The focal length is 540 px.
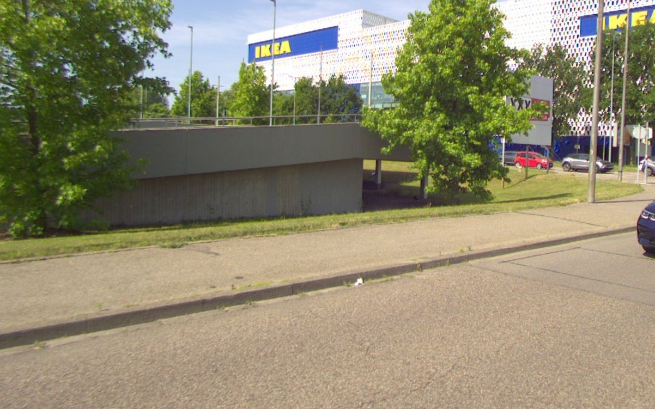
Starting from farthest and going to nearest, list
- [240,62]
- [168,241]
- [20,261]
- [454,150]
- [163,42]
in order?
[240,62], [454,150], [163,42], [168,241], [20,261]

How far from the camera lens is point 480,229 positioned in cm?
978

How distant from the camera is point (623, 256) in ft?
26.0

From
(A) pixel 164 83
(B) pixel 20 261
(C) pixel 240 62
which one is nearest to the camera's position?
(B) pixel 20 261

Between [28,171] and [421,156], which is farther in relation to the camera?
[421,156]

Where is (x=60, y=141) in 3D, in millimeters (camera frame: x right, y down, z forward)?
(-4922, -1147, 10554)

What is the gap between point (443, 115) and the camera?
16.7 metres

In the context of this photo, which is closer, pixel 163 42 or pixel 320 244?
pixel 320 244

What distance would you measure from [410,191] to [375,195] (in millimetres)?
3374

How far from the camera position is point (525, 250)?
8446 mm

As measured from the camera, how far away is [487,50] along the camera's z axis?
1778 centimetres

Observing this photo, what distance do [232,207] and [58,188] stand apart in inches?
288

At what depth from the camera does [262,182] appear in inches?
726

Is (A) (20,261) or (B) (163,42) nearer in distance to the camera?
(A) (20,261)

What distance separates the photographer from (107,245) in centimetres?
760

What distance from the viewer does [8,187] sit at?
41.2ft

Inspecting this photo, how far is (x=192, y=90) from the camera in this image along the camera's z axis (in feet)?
244

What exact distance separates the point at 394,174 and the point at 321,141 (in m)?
23.4

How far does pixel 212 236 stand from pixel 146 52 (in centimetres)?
560

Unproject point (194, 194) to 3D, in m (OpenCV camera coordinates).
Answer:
(-4.00, -0.32, 16.98)

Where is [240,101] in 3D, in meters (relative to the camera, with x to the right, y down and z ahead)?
(-9.82, -11.42, 62.72)

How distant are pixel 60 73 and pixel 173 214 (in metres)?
6.68

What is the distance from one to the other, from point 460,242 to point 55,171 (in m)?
8.03
